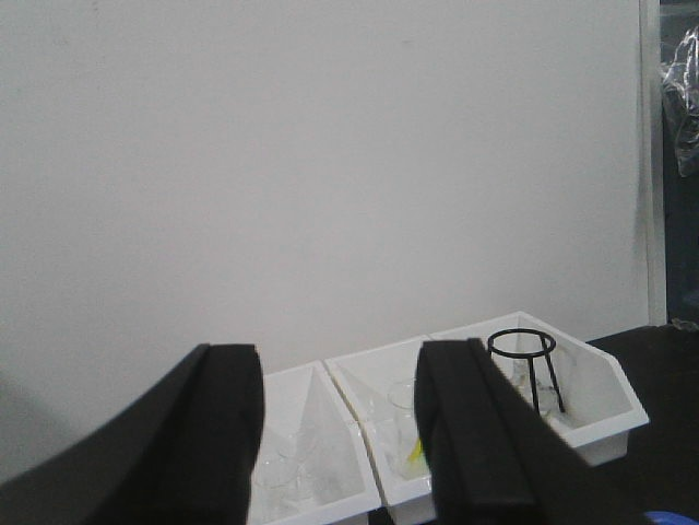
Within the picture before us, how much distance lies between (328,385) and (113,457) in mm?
603

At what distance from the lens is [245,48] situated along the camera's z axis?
69.9cm

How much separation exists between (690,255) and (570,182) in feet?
0.873

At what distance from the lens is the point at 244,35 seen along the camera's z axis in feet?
2.284

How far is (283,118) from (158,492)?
686 mm

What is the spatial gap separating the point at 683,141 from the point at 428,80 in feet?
1.302

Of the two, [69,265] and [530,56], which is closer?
[69,265]

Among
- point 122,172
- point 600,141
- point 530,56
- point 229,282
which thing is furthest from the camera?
point 600,141

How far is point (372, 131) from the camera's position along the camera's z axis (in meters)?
0.764

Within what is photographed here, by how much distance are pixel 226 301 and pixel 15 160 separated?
313 mm

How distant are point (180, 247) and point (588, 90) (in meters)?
0.655

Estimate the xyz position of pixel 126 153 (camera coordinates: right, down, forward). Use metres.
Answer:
(-0.265, -0.111, 0.688)

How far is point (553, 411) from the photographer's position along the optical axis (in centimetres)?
70.1

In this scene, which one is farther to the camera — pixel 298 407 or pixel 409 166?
pixel 409 166

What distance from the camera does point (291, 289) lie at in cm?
77.7

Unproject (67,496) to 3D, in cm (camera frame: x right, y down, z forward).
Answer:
(-3.2, 3.1, 6.6)

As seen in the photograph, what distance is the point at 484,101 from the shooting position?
2.620 feet

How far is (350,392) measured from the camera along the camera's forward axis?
65.1 centimetres

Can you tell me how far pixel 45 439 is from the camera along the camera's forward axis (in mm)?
731

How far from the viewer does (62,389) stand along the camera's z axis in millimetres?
724

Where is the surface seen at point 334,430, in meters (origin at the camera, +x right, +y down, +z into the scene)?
(-0.001, 0.208, 0.596)

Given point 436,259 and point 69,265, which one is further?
point 436,259

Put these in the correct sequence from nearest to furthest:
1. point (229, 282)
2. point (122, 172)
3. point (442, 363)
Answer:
1. point (442, 363)
2. point (122, 172)
3. point (229, 282)
